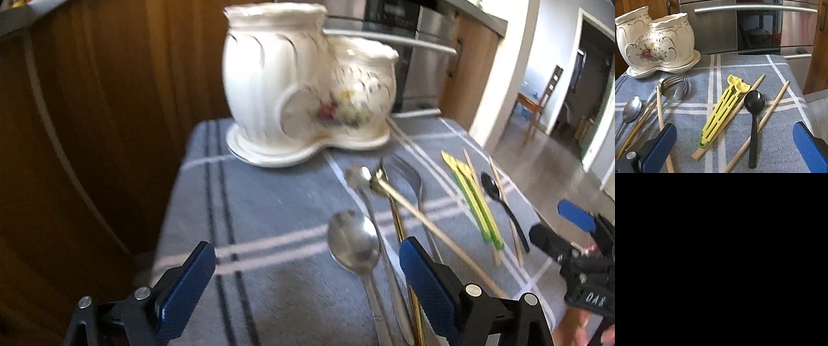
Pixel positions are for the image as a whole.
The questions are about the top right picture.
### What's the z-distance of the holder seen at [655, 43] from the camera?
9.8 inches, roughly.

### What's the z-distance of the black spoon seen at [754, 116] from the camera?
7.3 inches, roughly.

### What's the z-distance of the spot at [631, 86] from the camera?
11.3 inches, roughly.

### What's the z-distance of the wooden chopstick seen at [660, 113] from the camera?
7.7 inches, roughly.

### What's the z-distance of the spot at [744, 29] from the camera?
20.7 inches, roughly.

